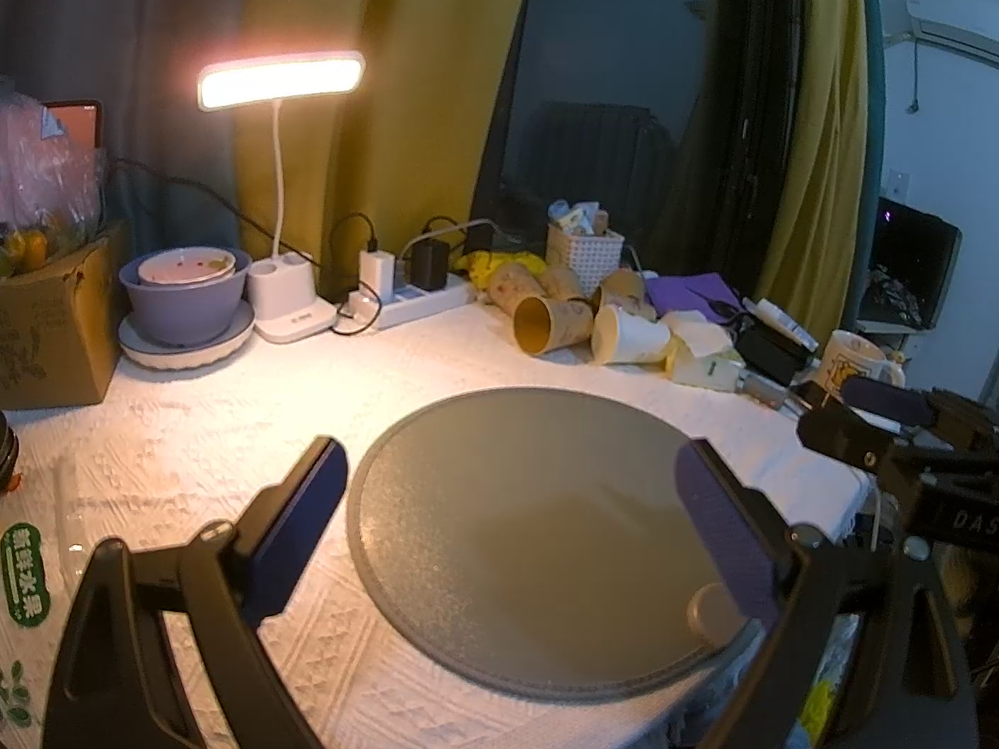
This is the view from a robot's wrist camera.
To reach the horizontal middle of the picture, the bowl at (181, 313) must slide right.
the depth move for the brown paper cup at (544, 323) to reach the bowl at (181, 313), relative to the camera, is closer
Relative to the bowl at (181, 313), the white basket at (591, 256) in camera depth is farther.
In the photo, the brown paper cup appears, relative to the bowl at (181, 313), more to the right.
